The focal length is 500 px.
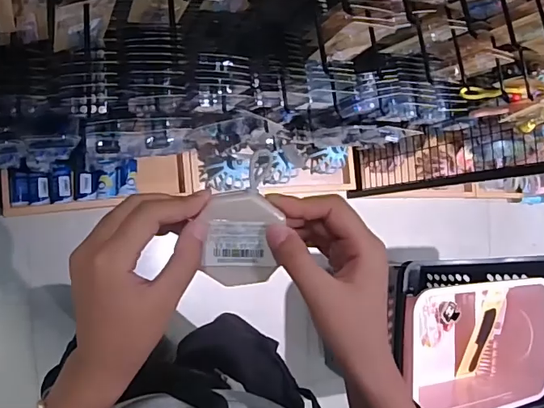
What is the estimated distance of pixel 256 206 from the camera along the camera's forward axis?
29.8 cm

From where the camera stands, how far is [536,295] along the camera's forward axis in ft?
3.637

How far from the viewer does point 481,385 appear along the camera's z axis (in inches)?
46.42

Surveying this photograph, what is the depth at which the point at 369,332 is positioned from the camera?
0.299 meters

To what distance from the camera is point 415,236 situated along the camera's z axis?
1664mm

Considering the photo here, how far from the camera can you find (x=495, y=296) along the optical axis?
1167 mm

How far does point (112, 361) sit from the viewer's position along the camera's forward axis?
0.904 feet

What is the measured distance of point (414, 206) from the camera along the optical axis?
5.243 feet

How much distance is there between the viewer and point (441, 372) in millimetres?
1214
